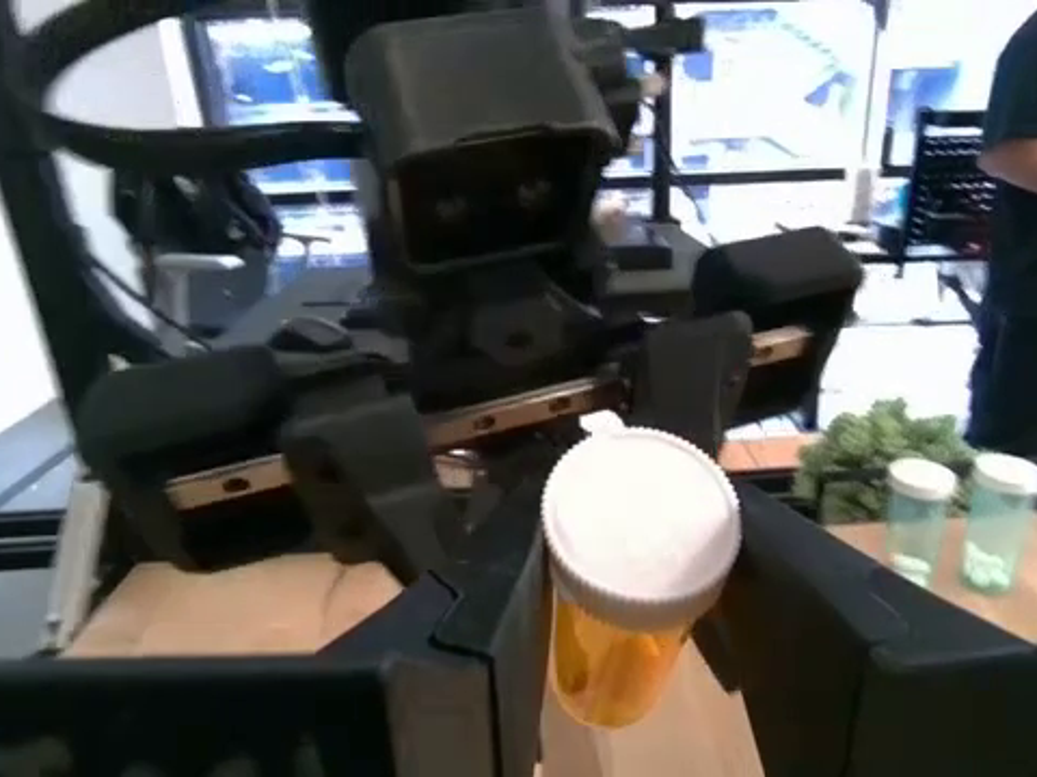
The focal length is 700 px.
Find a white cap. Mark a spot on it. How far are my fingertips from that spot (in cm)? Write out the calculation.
Where the fingertips would meet: at (640, 507), depth ≈ 10.9 cm
White cap: at (640, 503), depth ≈ 9.3 cm
Forward = object depth - fingertip depth = 9.3 - 10.9 = -1.6 cm
Right of the fingertips ≈ -0.1 cm
Down from the fingertips ≈ -0.3 cm
Straight-line distance = √(forward² + right² + down²) = √((-1.6)² + (-0.1)² + (-0.3)²) = 1.6 cm
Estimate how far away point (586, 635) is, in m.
0.10
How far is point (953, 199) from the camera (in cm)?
202.3
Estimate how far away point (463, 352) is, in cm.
16.0
